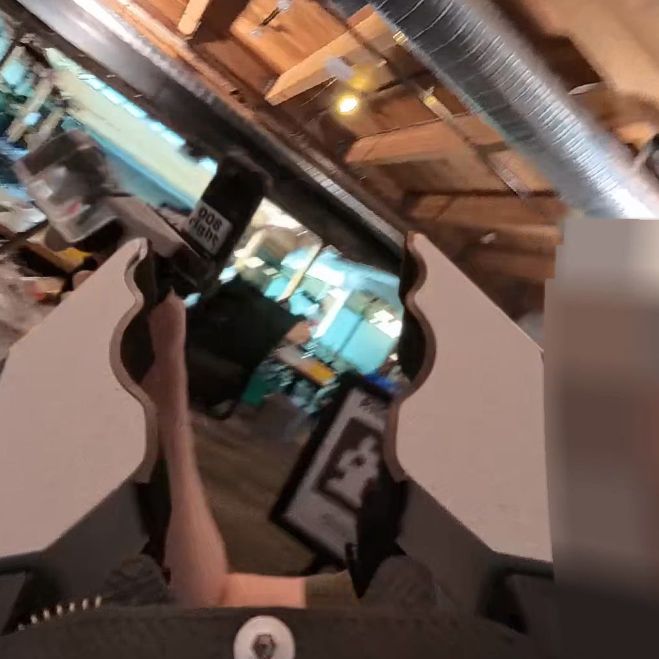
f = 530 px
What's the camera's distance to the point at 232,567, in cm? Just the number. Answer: 233.3
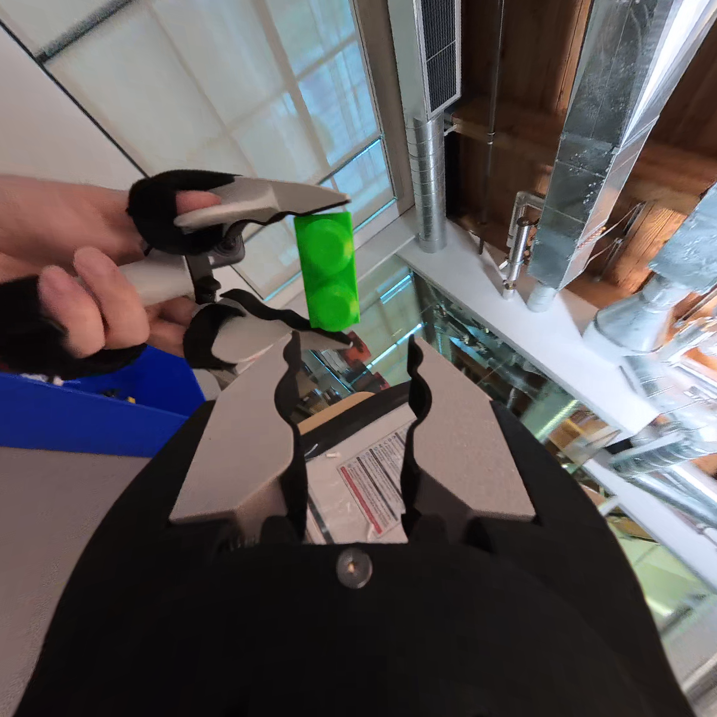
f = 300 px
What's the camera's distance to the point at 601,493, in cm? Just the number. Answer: 349.1
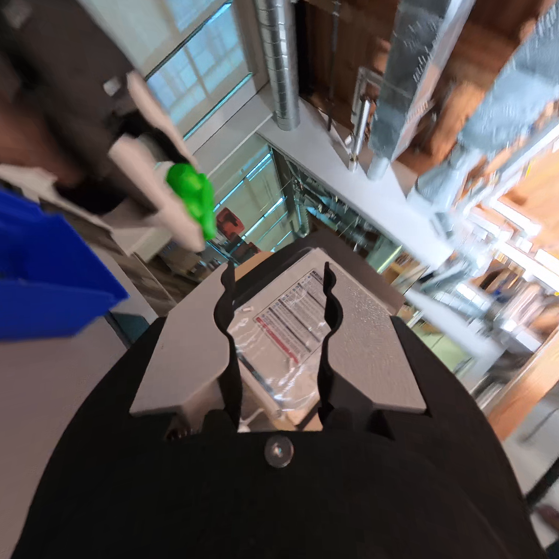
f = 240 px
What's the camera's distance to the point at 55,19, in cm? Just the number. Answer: 10.9
